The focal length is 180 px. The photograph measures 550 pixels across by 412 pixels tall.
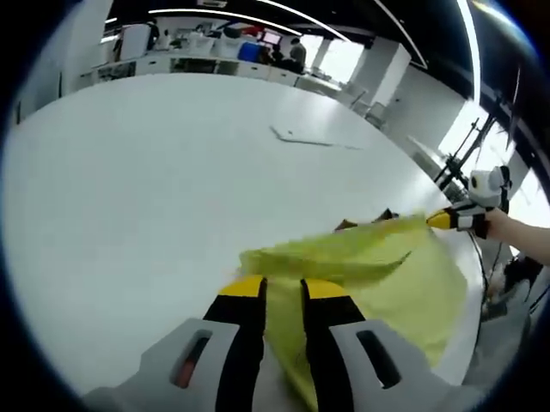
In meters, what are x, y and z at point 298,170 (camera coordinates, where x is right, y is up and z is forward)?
(0.023, 0.045, 0.259)

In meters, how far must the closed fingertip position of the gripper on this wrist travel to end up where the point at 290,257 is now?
0.014

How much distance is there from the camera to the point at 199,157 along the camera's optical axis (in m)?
0.208

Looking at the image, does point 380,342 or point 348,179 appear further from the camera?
point 348,179

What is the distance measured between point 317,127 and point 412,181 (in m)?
0.338

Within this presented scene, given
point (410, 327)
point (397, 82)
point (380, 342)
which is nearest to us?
point (380, 342)

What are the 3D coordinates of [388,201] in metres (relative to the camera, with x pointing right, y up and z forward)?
(0.197, 0.001, 0.298)

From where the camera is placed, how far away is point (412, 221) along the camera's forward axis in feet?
0.798

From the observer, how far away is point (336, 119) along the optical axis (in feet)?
1.918

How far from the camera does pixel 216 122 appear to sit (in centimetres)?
28.6

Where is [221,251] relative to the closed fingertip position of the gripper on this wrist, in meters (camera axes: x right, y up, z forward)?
(-0.047, 0.011, 0.014)

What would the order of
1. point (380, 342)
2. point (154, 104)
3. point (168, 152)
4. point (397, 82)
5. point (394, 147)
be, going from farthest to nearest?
point (397, 82), point (394, 147), point (154, 104), point (168, 152), point (380, 342)

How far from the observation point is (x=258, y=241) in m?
0.157

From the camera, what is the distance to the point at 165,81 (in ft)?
1.371

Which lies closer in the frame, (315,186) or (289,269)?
(289,269)

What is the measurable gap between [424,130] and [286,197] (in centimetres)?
506.8

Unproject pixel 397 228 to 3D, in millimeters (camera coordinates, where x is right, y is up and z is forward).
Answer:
(161, -38, 217)

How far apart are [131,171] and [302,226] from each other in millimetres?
205

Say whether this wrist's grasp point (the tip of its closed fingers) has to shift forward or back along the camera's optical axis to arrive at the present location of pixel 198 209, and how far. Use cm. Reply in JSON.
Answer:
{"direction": "forward", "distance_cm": 3.3}

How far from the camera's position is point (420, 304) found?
141 millimetres

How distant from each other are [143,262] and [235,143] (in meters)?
0.203

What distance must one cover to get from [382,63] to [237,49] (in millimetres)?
3302

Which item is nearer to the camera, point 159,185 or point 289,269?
point 289,269

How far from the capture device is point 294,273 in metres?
0.121

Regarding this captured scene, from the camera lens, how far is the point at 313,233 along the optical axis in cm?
18.5

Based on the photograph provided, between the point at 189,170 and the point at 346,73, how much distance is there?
6.765 m

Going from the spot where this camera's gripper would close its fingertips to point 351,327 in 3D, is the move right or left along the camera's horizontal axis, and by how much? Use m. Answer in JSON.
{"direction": "right", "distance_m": 0.031}
